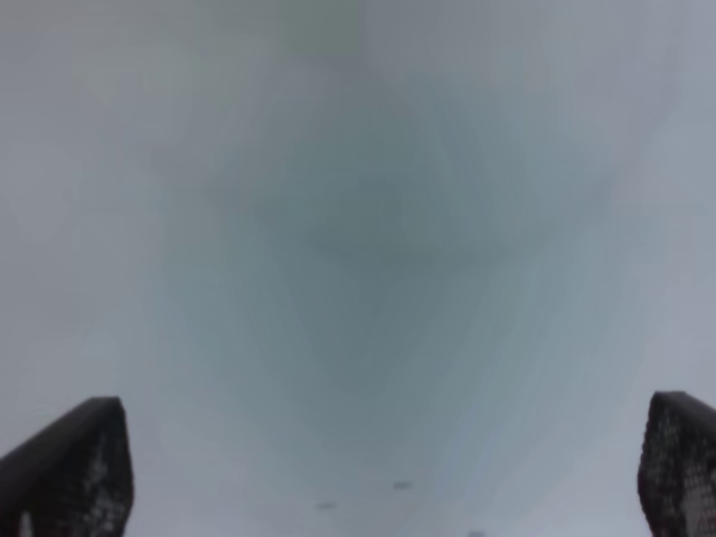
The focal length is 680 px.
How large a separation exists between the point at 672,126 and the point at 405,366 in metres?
0.128

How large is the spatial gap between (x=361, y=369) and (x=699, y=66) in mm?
161

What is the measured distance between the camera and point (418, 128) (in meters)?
0.239

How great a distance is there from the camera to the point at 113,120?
23.2cm

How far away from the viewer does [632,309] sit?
0.247 meters

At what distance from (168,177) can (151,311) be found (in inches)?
1.83

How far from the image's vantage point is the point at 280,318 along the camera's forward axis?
23.8cm

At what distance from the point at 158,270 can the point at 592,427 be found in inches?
6.45

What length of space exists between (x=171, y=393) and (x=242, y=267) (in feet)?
0.163

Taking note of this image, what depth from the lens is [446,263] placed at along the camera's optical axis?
0.242 meters

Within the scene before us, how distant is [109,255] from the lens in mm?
234

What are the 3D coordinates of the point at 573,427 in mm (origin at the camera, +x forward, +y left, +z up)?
(248, -77, -57)

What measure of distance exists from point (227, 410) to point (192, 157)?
8.8 cm

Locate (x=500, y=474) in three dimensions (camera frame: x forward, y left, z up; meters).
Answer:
(0.247, -0.050, -0.074)

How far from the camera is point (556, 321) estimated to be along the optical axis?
24.5 centimetres

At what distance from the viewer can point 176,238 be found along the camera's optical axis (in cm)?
23.5

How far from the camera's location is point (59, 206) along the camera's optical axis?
0.232 m

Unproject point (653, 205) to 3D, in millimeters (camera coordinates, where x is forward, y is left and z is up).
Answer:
(246, -105, 23)
